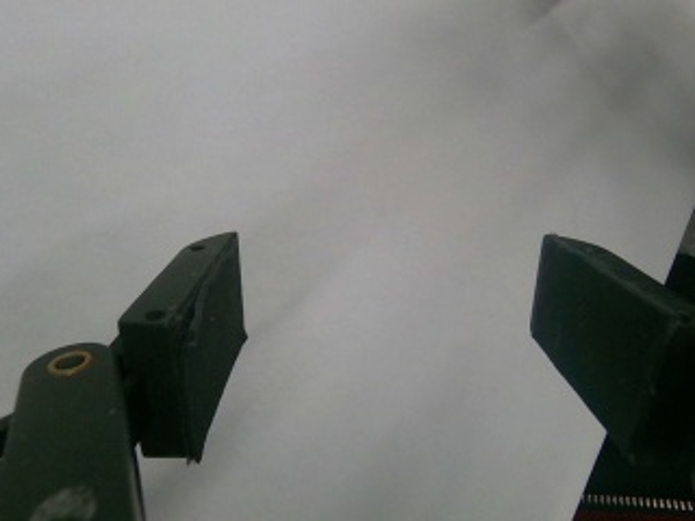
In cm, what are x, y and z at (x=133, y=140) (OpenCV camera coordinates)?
(-7.4, -4.2, 16.2)

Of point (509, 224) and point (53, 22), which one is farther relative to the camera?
point (509, 224)

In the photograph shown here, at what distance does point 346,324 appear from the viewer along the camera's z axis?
16.9 cm

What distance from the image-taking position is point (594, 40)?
32.2 centimetres

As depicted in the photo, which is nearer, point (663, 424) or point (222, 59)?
point (663, 424)

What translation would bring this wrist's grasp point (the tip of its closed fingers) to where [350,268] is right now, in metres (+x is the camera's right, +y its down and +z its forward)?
(-0.007, 0.001, 0.066)

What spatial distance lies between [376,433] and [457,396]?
3.6 centimetres

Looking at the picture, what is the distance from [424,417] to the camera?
0.549ft

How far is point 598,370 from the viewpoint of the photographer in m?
0.088

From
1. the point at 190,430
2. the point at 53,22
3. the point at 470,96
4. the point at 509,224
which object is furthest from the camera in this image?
the point at 470,96

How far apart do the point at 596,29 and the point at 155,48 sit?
0.299m

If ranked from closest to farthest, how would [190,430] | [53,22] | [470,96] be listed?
[190,430] < [53,22] < [470,96]

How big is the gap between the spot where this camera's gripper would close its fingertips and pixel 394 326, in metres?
0.069

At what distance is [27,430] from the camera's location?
54 millimetres

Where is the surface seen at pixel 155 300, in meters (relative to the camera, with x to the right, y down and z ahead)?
(-0.030, 0.006, 0.073)

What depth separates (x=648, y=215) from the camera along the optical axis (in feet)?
0.890

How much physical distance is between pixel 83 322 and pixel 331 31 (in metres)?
0.168

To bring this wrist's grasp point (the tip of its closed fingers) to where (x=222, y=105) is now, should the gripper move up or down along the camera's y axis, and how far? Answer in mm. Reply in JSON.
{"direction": "up", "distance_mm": 62}

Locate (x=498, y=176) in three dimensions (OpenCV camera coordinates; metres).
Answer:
(0.074, -0.041, 0.231)

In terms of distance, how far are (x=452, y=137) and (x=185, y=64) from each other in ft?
0.407

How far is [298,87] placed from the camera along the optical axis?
0.201m

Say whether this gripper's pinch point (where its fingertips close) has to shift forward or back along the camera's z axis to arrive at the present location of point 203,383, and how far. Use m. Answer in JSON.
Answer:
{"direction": "back", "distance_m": 0.034}

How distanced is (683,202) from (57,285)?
0.333 m

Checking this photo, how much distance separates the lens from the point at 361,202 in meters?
0.192

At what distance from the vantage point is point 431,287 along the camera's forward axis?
0.623 ft

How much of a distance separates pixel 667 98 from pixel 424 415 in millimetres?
309

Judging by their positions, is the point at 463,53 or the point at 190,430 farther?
the point at 463,53
